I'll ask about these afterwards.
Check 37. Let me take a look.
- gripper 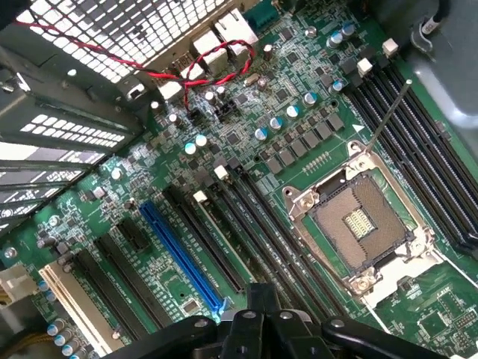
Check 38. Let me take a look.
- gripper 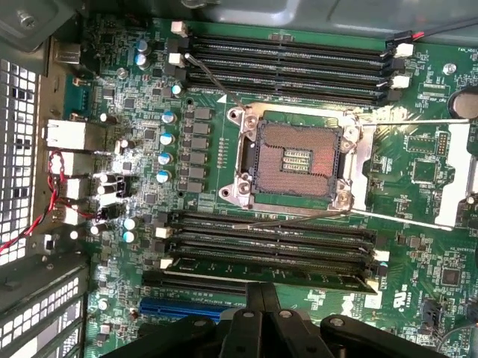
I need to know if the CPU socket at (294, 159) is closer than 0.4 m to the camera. yes
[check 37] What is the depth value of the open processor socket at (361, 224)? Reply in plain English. The range from the camera to the open processor socket at (361, 224) is 0.209 m.
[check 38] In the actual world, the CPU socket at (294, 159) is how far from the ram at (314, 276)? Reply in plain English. distance from the CPU socket at (294, 159) to the ram at (314, 276) is roughly 0.081 m
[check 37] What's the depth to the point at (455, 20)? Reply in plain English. The camera sees the point at (455, 20) at a depth of 0.158 m.
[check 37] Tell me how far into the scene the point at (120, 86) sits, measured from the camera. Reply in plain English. The camera is separated from the point at (120, 86) by 0.178 m.
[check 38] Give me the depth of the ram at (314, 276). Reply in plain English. Relative to the camera, the ram at (314, 276) sits at a depth of 0.199 m.
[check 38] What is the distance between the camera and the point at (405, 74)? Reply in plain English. The depth of the point at (405, 74) is 0.204 m.
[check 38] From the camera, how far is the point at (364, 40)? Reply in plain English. In camera coordinates, the point at (364, 40) has a depth of 0.202 m.
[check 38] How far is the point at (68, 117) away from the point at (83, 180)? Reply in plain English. The segment joining the point at (68, 117) and the point at (83, 180) has a length of 0.044 m.
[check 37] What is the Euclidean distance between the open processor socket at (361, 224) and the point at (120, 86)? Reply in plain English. The vector from the open processor socket at (361, 224) to the point at (120, 86) has a length of 0.184 m.
